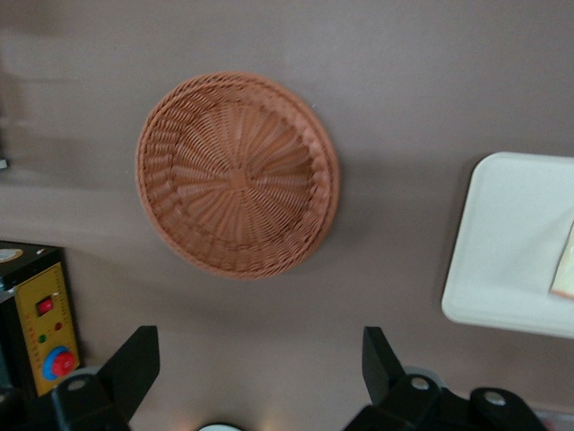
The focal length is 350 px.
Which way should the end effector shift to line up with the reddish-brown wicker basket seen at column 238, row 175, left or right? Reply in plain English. The reddish-brown wicker basket seen at column 238, row 175? left.
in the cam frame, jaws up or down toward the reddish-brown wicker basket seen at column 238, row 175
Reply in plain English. Up, in the image.
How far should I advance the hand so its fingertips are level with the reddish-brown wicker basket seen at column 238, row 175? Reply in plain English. 37.8 centimeters ahead.
